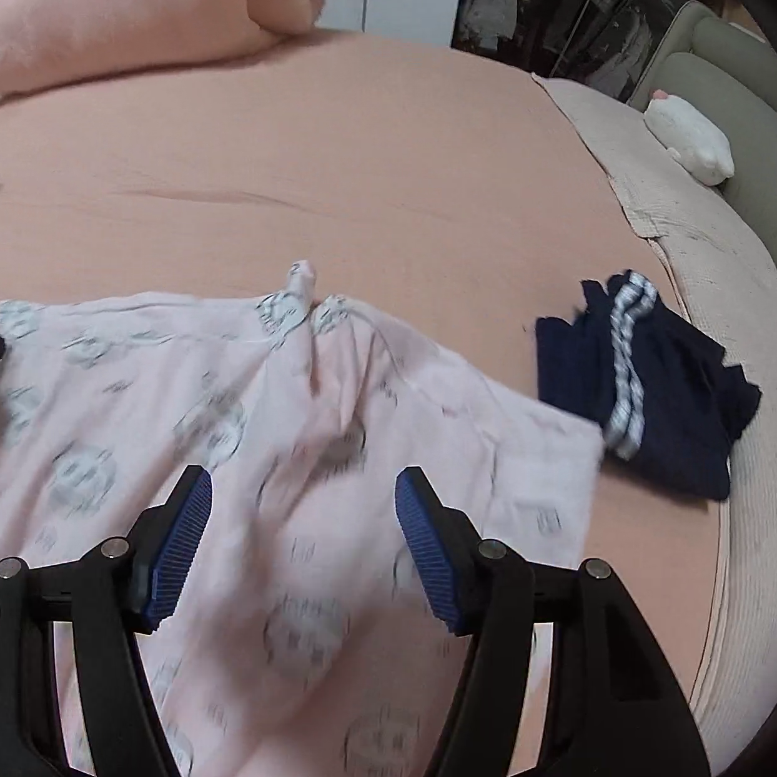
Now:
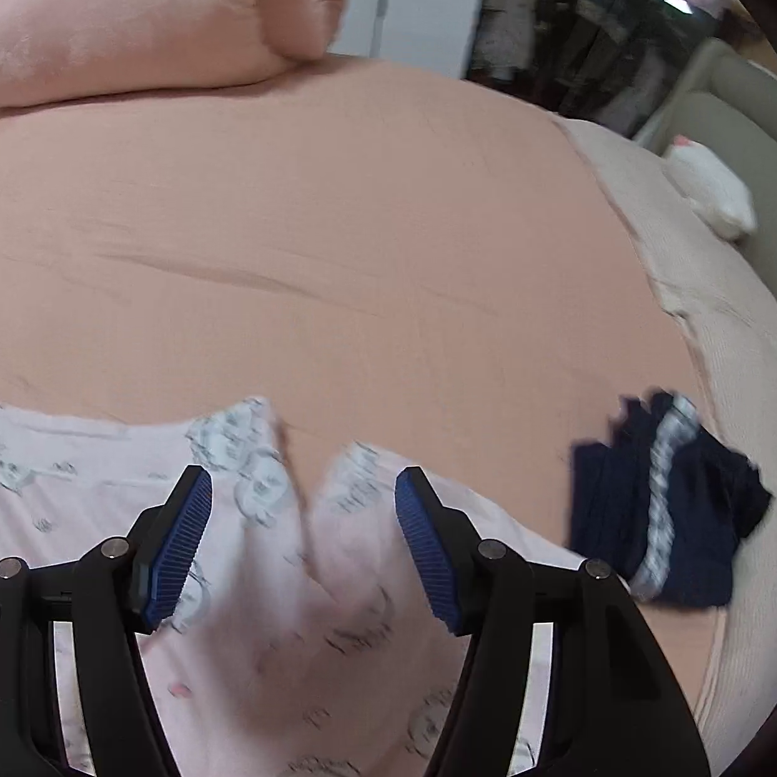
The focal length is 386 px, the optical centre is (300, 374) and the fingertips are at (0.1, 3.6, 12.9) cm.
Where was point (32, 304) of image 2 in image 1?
[58, 235]
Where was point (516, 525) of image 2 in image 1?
[481, 376]
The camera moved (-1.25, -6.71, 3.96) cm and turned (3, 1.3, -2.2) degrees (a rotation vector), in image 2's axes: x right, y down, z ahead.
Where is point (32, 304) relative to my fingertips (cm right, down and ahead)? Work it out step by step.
Same point in image 1: (58, 235)
Lens distortion: too large to triangulate
Depth: about 25.1 cm
Right of the camera: about -21.5 cm
Down from the camera: about -5.6 cm
Offset = (right, down, depth) - fingertips = (-21.5, -5.6, 25.1) - (0.1, 3.6, 12.9) = (-21.6, -9.2, 12.2) cm
Would closing now pinch that exact spot? no
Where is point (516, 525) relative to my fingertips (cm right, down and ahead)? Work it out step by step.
Same point in image 1: (481, 376)
Lens distortion: too large to triangulate
Depth: about 17.7 cm
Right of the camera: about 11.9 cm
Down from the camera: about 8.4 cm
Offset = (right, down, depth) - fingertips = (11.9, 8.4, 17.7) - (0.1, 3.6, 12.9) = (11.8, 4.8, 4.8) cm
Would closing now pinch that exact spot? no
